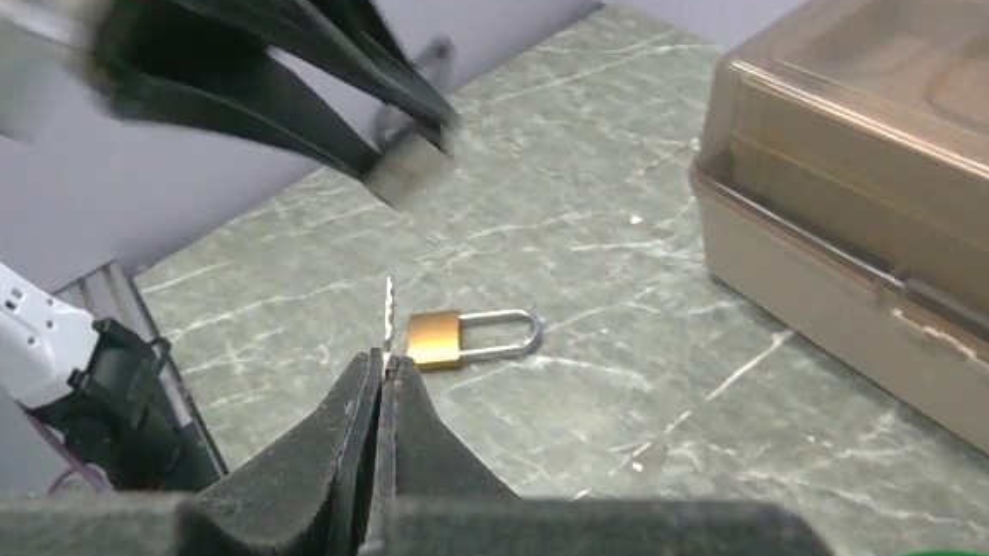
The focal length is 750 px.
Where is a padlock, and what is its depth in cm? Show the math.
Pixel: (437, 352)
Opposite edges: (408, 340), (540, 337)
Span in the image = √((540 − 408)² + (340 − 337)²) = 132 px
Actual span ≈ 11.5 cm
Depth = focal length × actual span ÷ span in the image = 750 × 11.5 ÷ 132 = 65.3 cm
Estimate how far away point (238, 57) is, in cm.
28.5
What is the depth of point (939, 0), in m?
0.48
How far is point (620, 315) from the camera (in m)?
0.64
